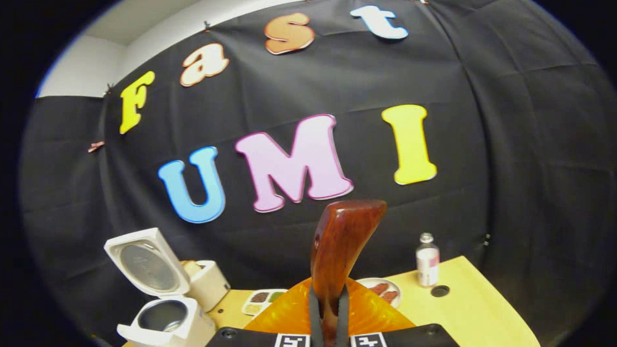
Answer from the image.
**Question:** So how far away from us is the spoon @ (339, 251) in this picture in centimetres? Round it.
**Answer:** about 9 centimeters

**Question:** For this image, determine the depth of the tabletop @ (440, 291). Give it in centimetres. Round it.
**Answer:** about 39 centimeters

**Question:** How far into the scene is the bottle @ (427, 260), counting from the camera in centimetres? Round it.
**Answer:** about 42 centimeters

